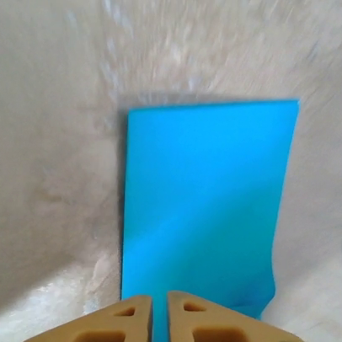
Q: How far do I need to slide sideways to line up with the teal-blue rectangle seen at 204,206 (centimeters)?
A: For the teal-blue rectangle seen at 204,206: 1.9 centimeters right.
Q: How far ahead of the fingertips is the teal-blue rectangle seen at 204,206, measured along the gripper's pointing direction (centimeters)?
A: Close to 4.5 centimeters.
